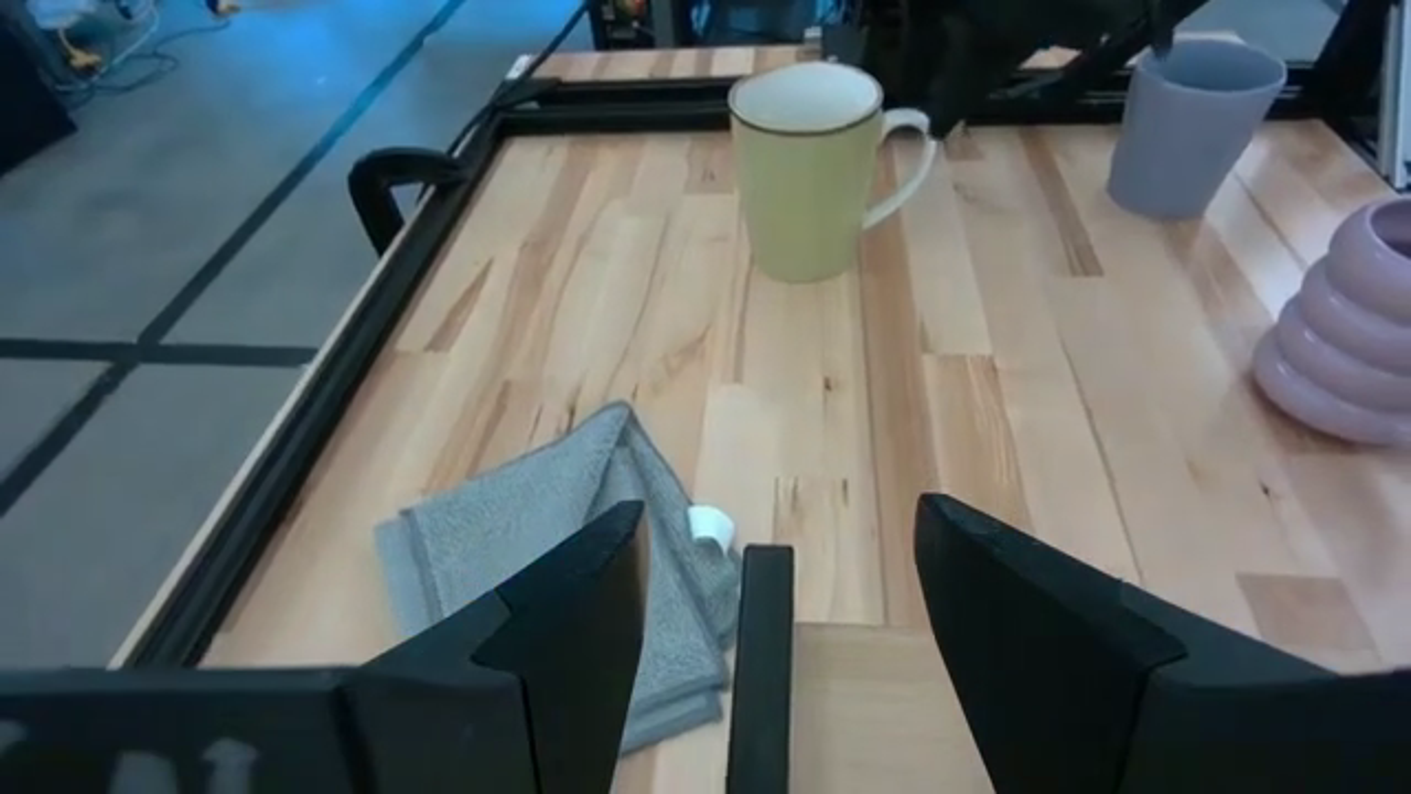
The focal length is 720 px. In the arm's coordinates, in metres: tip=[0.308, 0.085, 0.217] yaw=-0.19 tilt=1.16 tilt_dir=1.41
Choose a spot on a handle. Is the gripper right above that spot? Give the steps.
Handle: pixel (905, 120)
Where the gripper would land: (783, 665)
Gap right in the image ≈ 0.106 m
Gap up in the image ≈ 0.394 m
Image right, in the arm's axes = (cos(yaw), sin(yaw)) = (cos(-0.19), sin(-0.19)) = (0.982, -0.189)
Image up, in the arm's axes = (-sin(yaw), cos(yaw)) = (0.189, 0.982)
Move = gap right × image right + gap up × image up = 0.106 × (0.982, -0.189) + 0.394 × (0.189, 0.982) = (0.179, 0.367) m
Goal = tip + move = (0.308, 0.085) + (0.179, 0.367) = (0.487, 0.452) m
Distance to move = √(0.179² + 0.367²) = 0.408 m
Lined up (within 0.02 m)? 0.408 ≥ 0.02, so no
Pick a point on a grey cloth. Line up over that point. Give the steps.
Grey cloth: pixel (464, 539)
Where the gripper would land: (783, 665)
Gap right in the image ≈ -0.151 m
Gap up in the image ≈ 0.145 m
Image right, in the arm's axes = (cos(yaw), sin(yaw)) = (cos(-0.19), sin(-0.19)) = (0.982, -0.189)
Image up, in the arm's axes = (-sin(yaw), cos(yaw)) = (0.189, 0.982)
Move = gap right × image right + gap up × image up = -0.151 × (0.982, -0.189) + 0.145 × (0.189, 0.982) = (-0.121, 0.171) m
Goal = tip + move = (0.308, 0.085) + (-0.121, 0.171) = (0.187, 0.256) m
Distance to move = √((-0.121)² + 0.171²) = 0.209 m
Lined up already (within 0.02 m)? 0.209 ≥ 0.02, so no
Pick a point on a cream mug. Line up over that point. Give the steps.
Cream mug: pixel (810, 124)
Where the gripper would land: (783, 665)
Gap right in the image ≈ 0.044 m
Gap up in the image ≈ 0.381 m
Image right, in the arm's axes = (cos(yaw), sin(yaw)) = (cos(-0.19), sin(-0.19)) = (0.982, -0.189)
Image up, in the arm's axes = (-sin(yaw), cos(yaw)) = (0.189, 0.982)
Move = gap right × image right + gap up × image up = 0.044 × (0.982, -0.189) + 0.381 × (0.189, 0.982) = (0.115, 0.366) m
Goal = tip + move = (0.308, 0.085) + (0.115, 0.366) = (0.423, 0.451) m
Distance to move = √(0.115² + 0.366²) = 0.384 m
Lined up already (within 0.02 m)? 0.384 ≥ 0.02, so no
